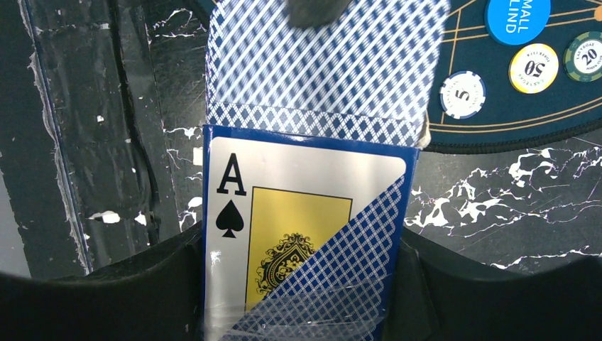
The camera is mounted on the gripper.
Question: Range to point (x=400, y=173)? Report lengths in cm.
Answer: around 9.0 centimetres

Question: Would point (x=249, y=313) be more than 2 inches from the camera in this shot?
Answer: yes

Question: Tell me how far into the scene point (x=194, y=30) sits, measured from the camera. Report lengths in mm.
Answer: around 254 millimetres

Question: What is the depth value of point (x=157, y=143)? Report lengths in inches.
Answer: around 10.8 inches

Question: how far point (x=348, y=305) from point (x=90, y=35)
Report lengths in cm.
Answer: around 29.7 centimetres

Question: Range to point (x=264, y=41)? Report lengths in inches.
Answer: around 3.5 inches

